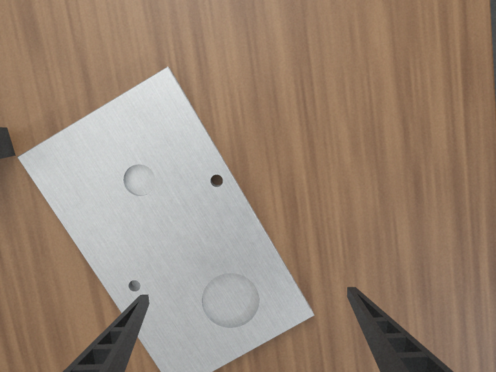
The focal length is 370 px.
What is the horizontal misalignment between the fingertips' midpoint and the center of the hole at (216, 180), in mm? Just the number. 43
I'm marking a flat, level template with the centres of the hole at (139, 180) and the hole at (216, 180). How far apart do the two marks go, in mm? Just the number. 42
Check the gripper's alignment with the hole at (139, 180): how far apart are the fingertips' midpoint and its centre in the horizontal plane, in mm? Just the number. 71
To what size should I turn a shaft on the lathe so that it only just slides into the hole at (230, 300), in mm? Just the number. 33
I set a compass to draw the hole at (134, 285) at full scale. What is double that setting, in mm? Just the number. 7
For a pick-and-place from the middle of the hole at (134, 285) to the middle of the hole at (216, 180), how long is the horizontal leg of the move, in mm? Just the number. 76
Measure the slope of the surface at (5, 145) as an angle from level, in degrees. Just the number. 90
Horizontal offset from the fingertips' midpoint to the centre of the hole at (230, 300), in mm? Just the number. 31
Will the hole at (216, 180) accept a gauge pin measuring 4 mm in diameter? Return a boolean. True
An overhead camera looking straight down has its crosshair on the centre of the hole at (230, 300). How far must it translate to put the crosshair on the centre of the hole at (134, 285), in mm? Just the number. 55
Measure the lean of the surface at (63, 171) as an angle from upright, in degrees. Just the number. 90
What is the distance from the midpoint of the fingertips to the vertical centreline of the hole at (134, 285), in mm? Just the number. 66
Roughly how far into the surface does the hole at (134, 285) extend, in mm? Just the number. 6
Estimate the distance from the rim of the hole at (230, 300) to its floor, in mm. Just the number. 3
